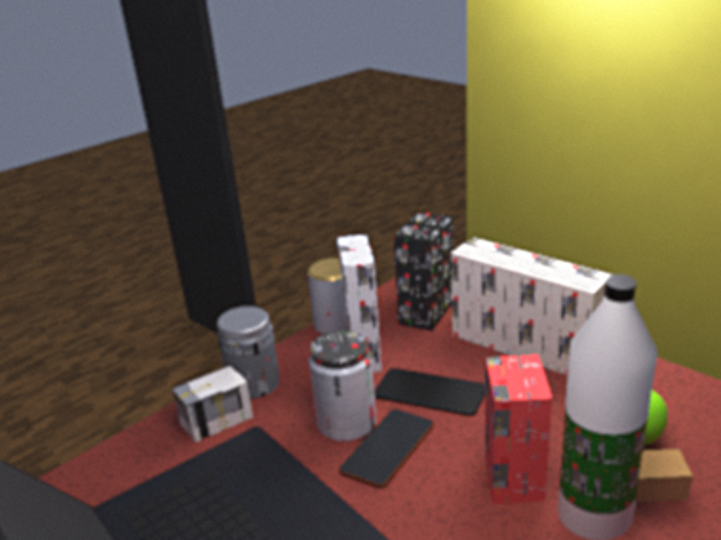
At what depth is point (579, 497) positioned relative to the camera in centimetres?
82.2

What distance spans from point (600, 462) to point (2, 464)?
63.6 centimetres

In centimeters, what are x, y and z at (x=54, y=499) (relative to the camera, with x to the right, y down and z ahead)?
(-33.4, 25.3, 86.1)

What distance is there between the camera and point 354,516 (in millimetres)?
889

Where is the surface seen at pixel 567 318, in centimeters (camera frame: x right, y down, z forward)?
(30.0, 7.0, 108.3)

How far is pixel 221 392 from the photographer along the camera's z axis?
3.445 feet

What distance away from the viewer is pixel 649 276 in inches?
52.18

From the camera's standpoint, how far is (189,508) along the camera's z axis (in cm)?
92.4

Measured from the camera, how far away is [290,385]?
3.802 feet

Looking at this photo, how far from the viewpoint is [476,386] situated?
110.3cm

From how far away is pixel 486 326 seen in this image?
1.192 metres

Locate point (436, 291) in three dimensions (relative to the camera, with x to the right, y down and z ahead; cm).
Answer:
(12.6, 3.7, 125.1)

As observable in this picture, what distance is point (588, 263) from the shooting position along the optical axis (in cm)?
140.8
